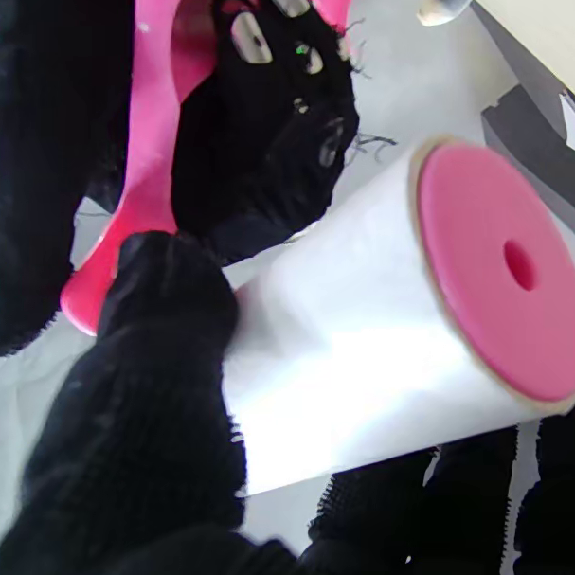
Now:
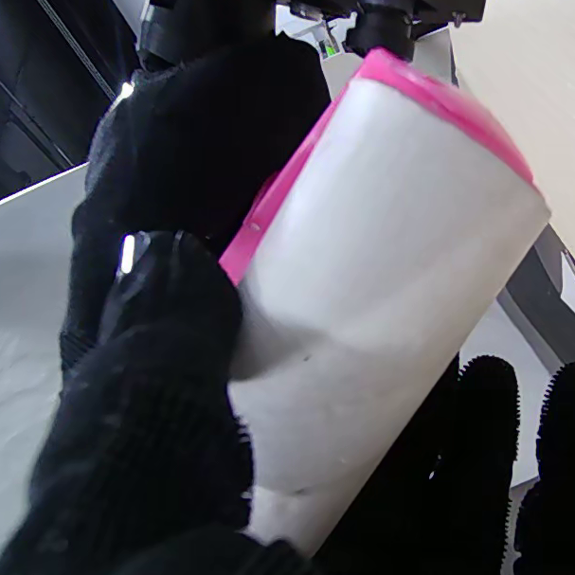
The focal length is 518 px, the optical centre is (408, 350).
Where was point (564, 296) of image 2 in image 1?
[570, 142]
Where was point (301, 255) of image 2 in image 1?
moved
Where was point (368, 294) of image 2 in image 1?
moved
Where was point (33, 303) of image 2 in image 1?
hidden
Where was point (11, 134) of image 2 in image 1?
out of view
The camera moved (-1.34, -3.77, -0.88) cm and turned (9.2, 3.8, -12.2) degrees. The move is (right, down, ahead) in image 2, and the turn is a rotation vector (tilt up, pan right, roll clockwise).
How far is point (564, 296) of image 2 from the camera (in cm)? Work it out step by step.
Same point in image 1: (570, 142)
Lens distortion: small
Corrected for the turn = (570, 142) rotated by (-9.2, -3.8, 12.2) degrees = (556, 268)
Disparity in y = 268 − 296 = -28 px
Pixels from centre = 268 − 350 = -82 px
Depth = (focal length × move down − pixels from centre × move ahead) / disparity = (518 × (-3.77) − (-82) × (-0.88)) / (-28) = (-1952.86 − 72.16) / (-28) = -2025.02 / (-28) = 72.3 cm
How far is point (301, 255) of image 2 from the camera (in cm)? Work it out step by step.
Same point in image 1: it moved, so can't triangulate
Depth ≈ 9.3 cm
